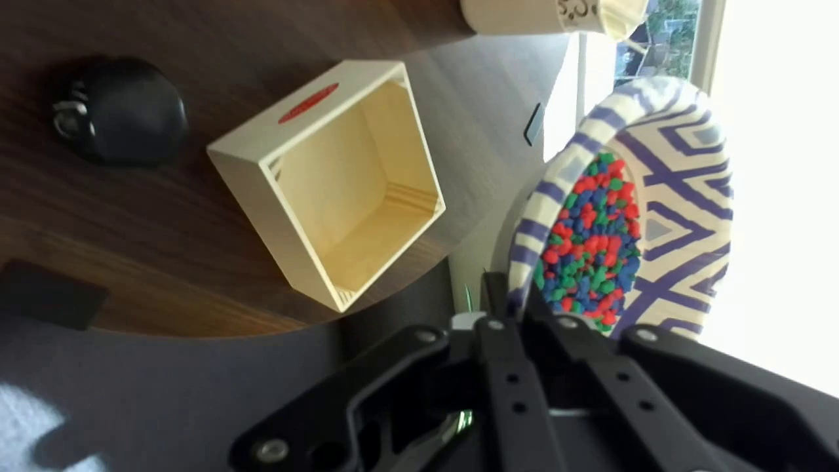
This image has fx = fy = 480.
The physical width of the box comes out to 5.6 in.
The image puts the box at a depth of 12.7 in.
